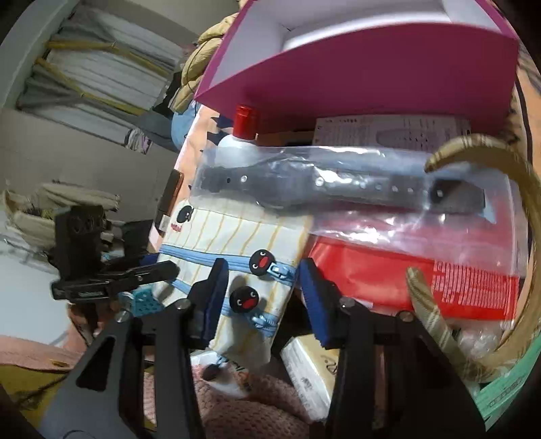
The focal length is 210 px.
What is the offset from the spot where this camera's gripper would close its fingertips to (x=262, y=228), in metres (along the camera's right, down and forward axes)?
(-0.001, -0.025, 0.018)

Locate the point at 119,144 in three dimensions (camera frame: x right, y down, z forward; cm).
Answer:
(-154.7, -72.6, 178.2)

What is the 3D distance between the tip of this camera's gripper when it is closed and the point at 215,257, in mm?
52

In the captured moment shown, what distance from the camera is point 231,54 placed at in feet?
0.718

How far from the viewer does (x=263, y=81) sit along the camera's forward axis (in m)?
0.149

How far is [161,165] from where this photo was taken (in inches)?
78.53

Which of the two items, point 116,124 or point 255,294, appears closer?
point 255,294

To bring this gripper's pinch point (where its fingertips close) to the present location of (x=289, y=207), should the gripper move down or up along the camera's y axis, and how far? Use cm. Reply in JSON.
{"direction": "up", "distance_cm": 3.9}

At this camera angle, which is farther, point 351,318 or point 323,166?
point 323,166

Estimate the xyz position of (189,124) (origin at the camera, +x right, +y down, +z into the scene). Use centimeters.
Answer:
(-32.8, -39.2, 84.0)

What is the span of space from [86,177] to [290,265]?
2325mm

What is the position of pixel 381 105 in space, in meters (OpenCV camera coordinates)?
(0.095, -0.084, 0.130)

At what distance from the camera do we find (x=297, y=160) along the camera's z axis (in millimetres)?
139

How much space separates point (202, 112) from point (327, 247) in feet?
1.425

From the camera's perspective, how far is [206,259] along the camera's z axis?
168 mm

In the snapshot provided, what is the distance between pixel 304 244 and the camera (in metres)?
0.126

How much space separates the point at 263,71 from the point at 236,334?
0.188 m

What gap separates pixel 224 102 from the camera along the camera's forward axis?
20.2cm

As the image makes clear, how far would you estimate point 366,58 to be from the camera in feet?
0.299

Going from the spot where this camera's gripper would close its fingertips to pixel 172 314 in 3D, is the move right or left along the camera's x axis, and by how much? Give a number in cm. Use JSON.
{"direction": "left", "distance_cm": 3.6}

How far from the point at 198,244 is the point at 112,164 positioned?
2171 mm

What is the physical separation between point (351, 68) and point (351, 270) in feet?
0.422

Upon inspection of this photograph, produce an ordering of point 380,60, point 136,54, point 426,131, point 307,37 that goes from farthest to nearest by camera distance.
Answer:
point 136,54 > point 307,37 > point 426,131 > point 380,60

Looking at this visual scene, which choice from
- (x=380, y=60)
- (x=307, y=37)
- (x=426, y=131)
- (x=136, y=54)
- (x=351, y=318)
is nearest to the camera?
(x=351, y=318)

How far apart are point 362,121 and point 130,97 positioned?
2543mm

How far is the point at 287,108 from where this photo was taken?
7.30 inches
